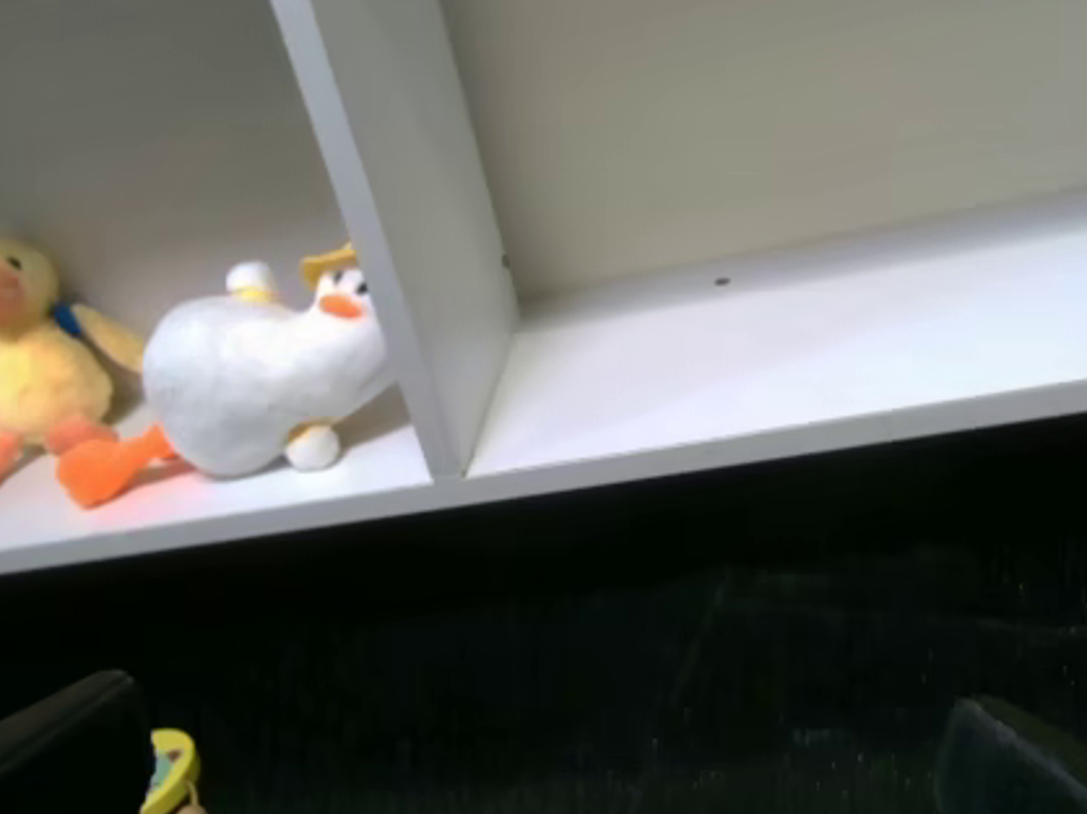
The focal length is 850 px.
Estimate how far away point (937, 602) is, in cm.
32.9
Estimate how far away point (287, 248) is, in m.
0.449
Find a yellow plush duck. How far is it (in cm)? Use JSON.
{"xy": [42, 391], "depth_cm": 43.2}
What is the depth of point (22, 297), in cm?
42.6
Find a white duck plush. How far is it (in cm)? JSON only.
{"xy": [261, 370], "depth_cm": 34.1}
